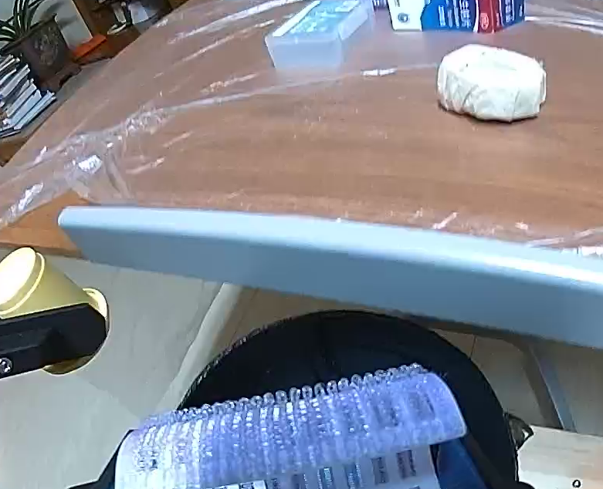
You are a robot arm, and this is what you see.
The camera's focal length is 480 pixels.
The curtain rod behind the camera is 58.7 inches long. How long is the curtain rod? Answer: 58.7 inches
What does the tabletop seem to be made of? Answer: Brown wood or wood veneer
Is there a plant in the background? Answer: Yes, there is a potted plant at the upper left.
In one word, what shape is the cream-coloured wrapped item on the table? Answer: Round
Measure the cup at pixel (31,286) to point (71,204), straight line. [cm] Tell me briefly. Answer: Roughly 17.1 cm in a straight line.
